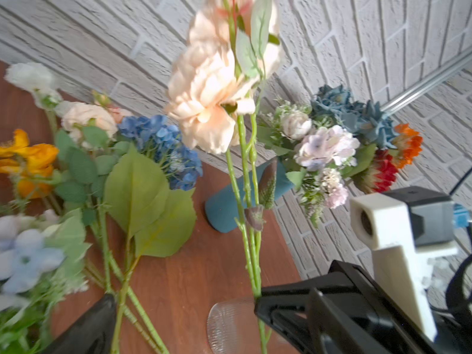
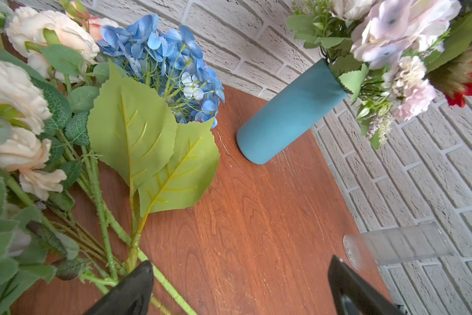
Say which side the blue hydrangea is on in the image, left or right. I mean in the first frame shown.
left

